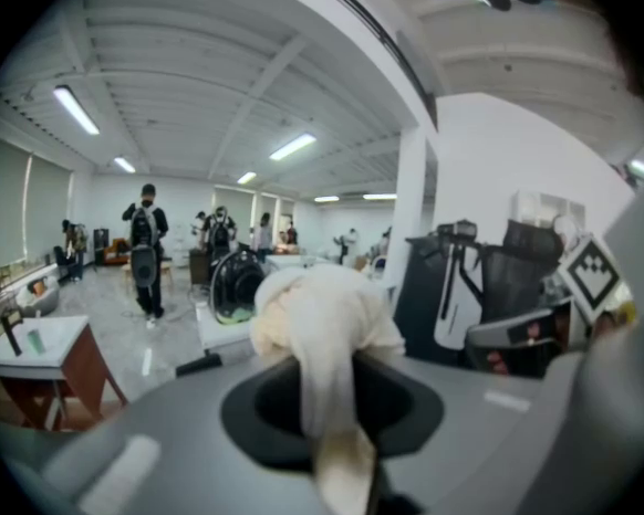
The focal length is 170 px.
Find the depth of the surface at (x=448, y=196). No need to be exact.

2.0 m, roughly.

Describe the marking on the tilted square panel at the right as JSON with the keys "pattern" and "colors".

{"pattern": "blocky fiducial-style marker", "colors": ["black", "white"]}

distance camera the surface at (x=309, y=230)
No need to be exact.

The depth is 6.1 m.

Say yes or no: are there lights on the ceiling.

Yes

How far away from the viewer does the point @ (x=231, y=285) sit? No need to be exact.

That's 0.7 m.

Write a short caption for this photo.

Pale cloth held up in a busy workroom

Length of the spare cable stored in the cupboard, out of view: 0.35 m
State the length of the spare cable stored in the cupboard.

The spare cable is 0.35 m long.

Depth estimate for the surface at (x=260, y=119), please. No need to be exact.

2.1 m from the camera.

